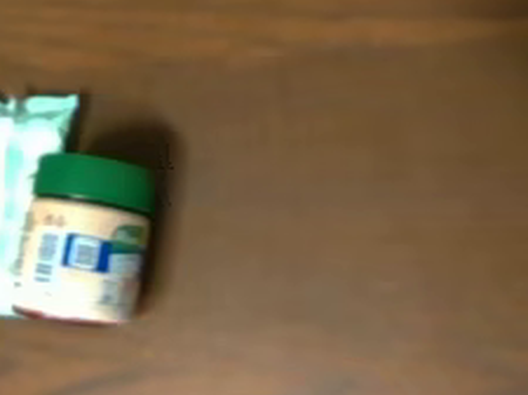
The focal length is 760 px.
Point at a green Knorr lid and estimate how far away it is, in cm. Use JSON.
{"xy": [76, 175], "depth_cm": 39.4}
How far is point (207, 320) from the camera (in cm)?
42.0
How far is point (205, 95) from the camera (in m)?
0.46
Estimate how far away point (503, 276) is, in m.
0.39
